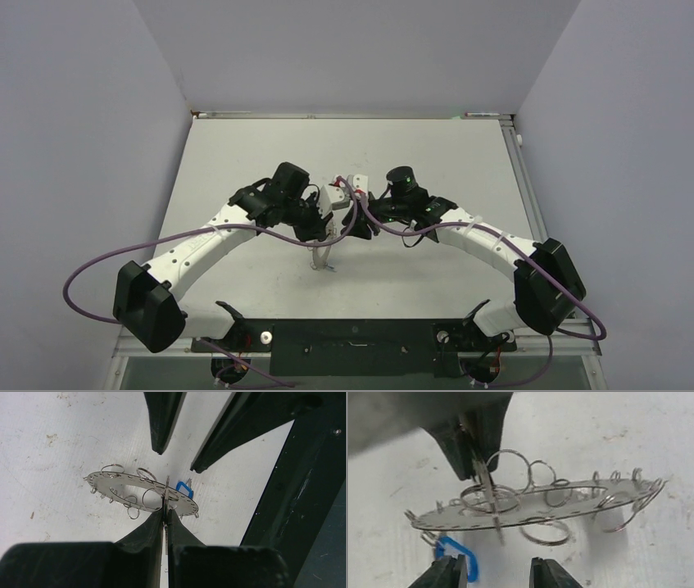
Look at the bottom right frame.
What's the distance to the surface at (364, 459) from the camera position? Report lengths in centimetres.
34.4 cm.
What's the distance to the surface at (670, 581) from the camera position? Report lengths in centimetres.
29.5 cm.
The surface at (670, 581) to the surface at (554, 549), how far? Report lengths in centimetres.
8.1 cm.
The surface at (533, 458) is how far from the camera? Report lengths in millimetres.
333 mm.
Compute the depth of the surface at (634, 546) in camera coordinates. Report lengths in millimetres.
305 mm.
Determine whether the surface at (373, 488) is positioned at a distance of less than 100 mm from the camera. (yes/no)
No.
